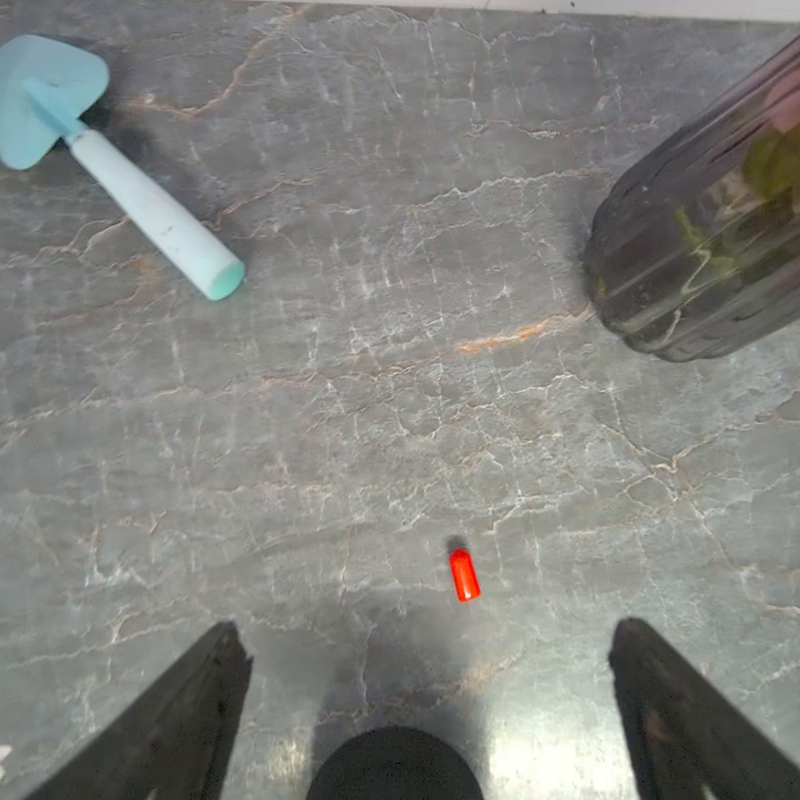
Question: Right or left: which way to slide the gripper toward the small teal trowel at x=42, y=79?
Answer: left

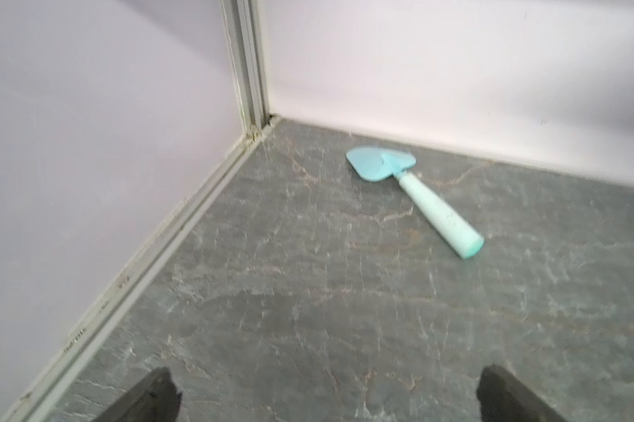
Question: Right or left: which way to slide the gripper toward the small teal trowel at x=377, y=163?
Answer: right

